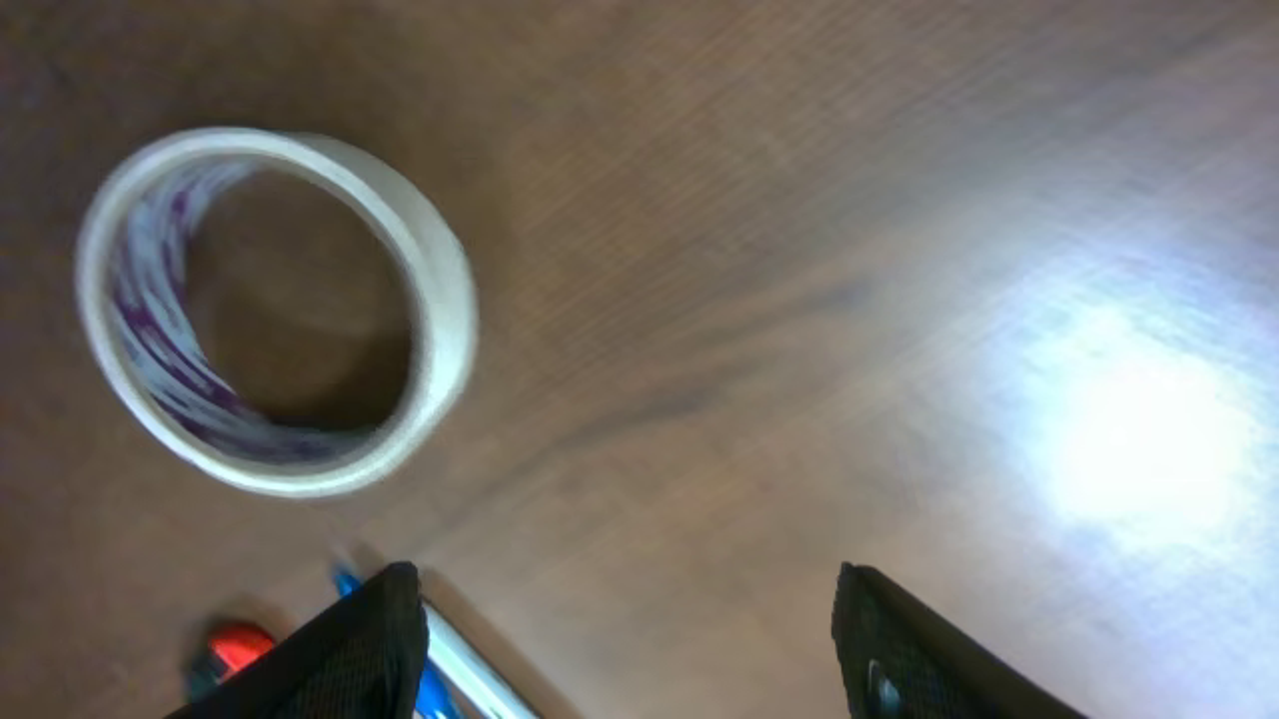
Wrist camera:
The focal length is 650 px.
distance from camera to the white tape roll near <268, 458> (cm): 17
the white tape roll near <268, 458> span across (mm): 92
